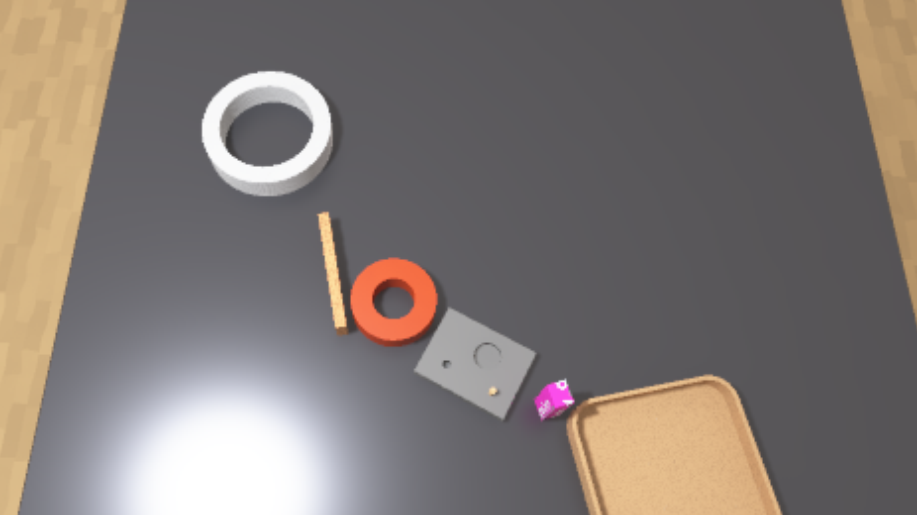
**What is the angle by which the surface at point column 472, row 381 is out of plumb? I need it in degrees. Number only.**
89

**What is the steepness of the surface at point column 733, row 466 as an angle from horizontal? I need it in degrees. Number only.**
0

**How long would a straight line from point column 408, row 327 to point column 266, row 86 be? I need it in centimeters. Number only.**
23.6

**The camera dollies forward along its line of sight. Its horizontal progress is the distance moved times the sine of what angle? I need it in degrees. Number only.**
22

